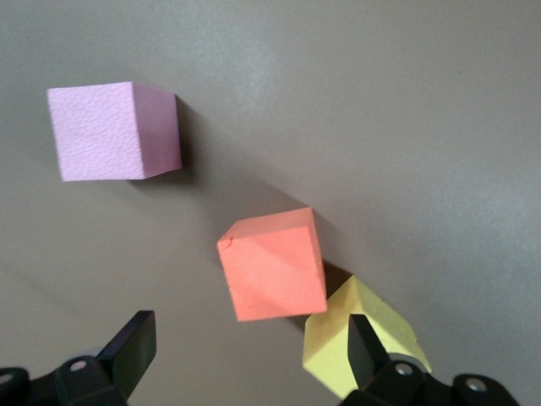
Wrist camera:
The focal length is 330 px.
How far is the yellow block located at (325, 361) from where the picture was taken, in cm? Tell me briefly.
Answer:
Estimated at 22.4 cm.
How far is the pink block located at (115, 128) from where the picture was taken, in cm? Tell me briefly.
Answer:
Estimated at 20.7 cm.
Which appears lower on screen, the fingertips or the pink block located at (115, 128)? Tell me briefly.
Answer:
The fingertips are lower in the picture.
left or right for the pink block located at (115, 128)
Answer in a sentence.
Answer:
I'd say left.
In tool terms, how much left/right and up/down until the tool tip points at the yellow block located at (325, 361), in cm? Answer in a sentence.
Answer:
I'd say 4.6 cm right and 4.9 cm down.
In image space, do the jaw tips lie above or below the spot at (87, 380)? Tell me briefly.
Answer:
The jaw tips appear above the spot at (87, 380) in the image.
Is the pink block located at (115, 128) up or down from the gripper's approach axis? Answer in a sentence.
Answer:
It's up.
